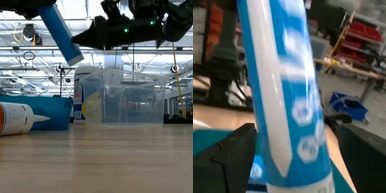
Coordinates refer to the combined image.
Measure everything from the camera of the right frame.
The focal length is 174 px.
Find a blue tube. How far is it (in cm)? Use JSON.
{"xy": [282, 91], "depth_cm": 9.5}
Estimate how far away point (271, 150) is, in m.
0.098
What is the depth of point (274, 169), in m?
0.098
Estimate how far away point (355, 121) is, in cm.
257.7
